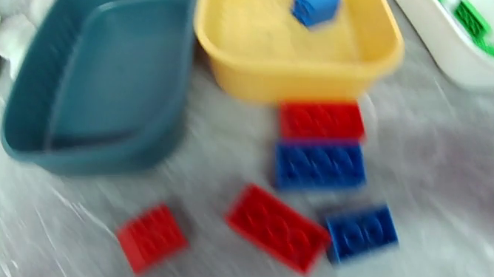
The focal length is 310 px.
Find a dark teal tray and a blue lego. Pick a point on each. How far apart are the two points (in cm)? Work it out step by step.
Dark teal tray: at (97, 103), depth ≈ 24.3 cm
Blue lego: at (361, 232), depth ≈ 20.7 cm
Offset across the image ≈ 24.6 cm
Depth offset = 24.3 - 20.7 = 3.6 cm
Total distance = √(offset across the image² + depth offset²) = √(24.6² + 3.6²) = 24.9 cm
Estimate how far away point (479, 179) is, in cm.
25.6
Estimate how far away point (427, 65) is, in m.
0.304
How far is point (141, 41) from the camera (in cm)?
27.3
